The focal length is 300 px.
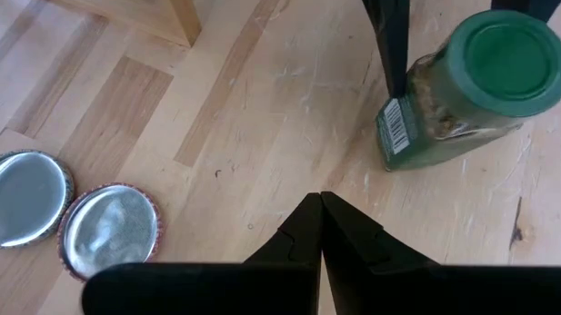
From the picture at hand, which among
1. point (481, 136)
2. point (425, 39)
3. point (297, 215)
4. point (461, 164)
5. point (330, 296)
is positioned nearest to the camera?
point (297, 215)

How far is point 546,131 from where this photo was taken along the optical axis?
215 millimetres

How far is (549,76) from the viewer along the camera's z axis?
0.104m

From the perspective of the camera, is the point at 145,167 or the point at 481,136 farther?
the point at 145,167

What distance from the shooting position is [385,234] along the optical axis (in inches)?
2.83

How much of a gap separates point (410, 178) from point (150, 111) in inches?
7.45

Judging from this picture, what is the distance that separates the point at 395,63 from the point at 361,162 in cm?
7.7

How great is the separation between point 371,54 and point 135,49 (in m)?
0.180

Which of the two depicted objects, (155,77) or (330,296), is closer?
(330,296)

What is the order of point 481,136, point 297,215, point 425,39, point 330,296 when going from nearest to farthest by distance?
point 297,215 < point 481,136 < point 330,296 < point 425,39

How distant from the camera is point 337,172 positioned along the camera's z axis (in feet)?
0.664

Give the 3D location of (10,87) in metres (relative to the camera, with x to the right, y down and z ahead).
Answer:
(-0.192, -0.050, 0.212)

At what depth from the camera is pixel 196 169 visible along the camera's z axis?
20.1cm

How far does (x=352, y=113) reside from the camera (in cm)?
21.4

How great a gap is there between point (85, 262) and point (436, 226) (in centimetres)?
22.5

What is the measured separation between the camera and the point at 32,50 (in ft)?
0.721

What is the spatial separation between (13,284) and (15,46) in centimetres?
16.8

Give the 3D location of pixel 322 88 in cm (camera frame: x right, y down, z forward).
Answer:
(3.1, -5.1, 21.8)

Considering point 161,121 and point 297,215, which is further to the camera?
point 161,121

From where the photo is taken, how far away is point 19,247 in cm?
17.9

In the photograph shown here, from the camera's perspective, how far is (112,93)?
213 millimetres

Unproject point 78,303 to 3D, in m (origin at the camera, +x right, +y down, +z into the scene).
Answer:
(-0.121, 0.088, 0.177)

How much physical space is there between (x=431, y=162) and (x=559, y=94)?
0.071 meters
